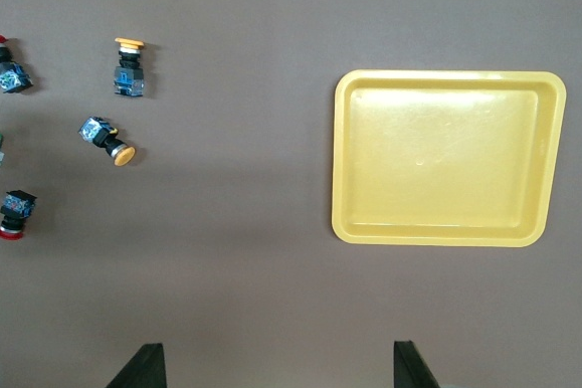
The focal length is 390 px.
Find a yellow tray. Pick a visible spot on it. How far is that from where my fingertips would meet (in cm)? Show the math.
Where the fingertips would meet: at (280, 349), depth ≈ 16.4 cm
Yellow tray: at (445, 155), depth ≈ 60.8 cm
Forward = object depth − fingertip depth = 60.8 − 16.4 = 44.4 cm
Right of the fingertips ≈ 23.0 cm
Down from the fingertips ≈ -14.2 cm
Distance = √(forward² + right² + down²) = √(44.4² + 23.0² + (-14.2)²) = 52.0 cm
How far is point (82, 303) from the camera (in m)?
0.700
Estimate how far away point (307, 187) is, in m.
0.631
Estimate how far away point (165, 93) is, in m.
0.605
